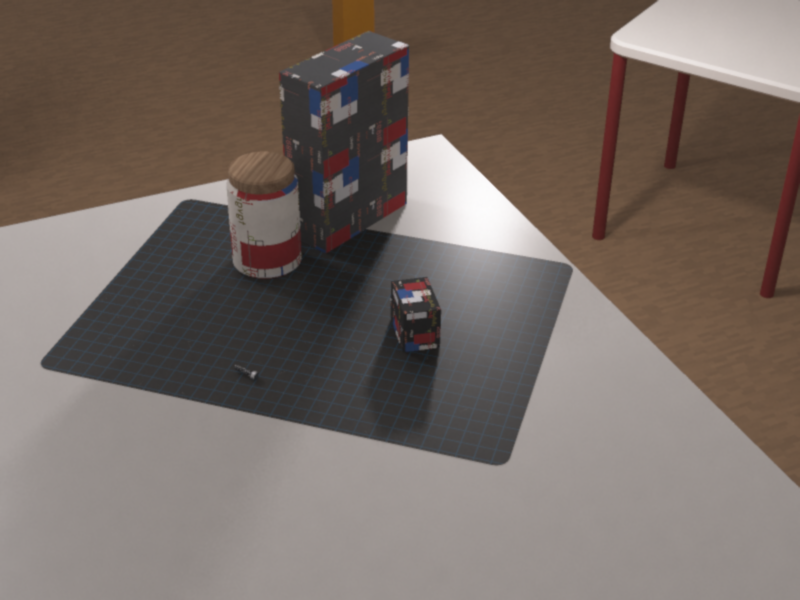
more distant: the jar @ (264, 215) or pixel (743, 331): Pixel (743, 331)
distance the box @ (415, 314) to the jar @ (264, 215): 0.7 feet
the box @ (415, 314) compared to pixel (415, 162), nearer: The box @ (415, 314)
